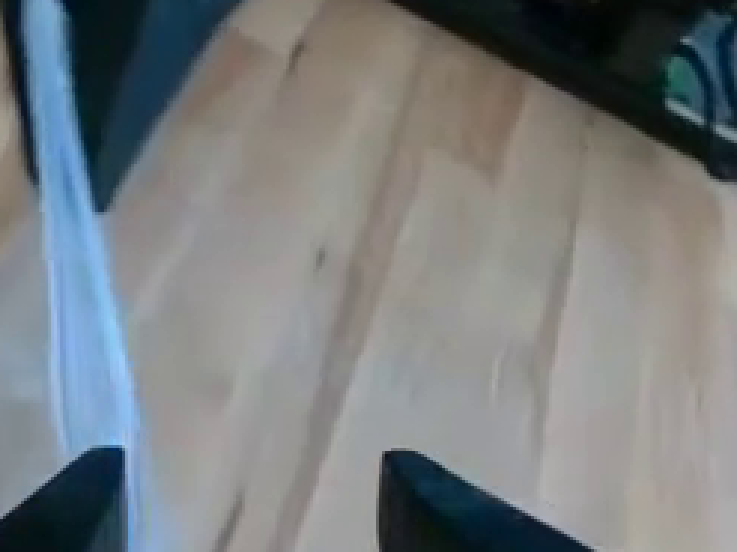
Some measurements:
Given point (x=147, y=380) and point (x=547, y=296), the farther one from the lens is point (x=547, y=296).
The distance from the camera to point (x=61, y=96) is 0.128 meters.
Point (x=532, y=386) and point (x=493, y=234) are 0.089 meters apart.
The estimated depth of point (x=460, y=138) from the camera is 0.542 meters.
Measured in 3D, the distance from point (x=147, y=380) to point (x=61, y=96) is 0.247 meters.
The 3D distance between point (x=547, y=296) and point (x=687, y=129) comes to 0.182 meters.
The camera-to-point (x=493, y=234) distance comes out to 0.507 meters.
